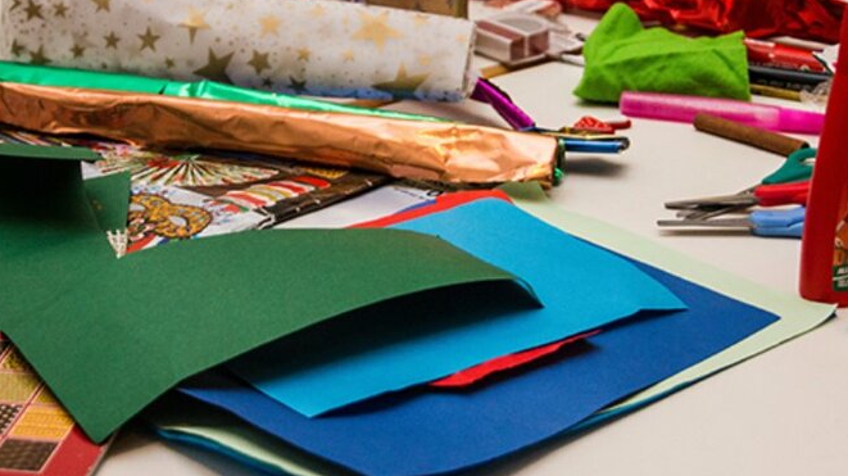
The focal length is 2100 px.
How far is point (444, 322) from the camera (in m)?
1.06
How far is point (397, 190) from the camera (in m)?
1.25
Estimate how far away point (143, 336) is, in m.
1.03
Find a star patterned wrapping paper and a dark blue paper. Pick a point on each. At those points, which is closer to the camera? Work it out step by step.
Star patterned wrapping paper: pixel (231, 35), depth ≈ 136.1 cm
Dark blue paper: pixel (503, 397), depth ≈ 102.1 cm
Comparison: 102.1 < 136.1
Answer: dark blue paper
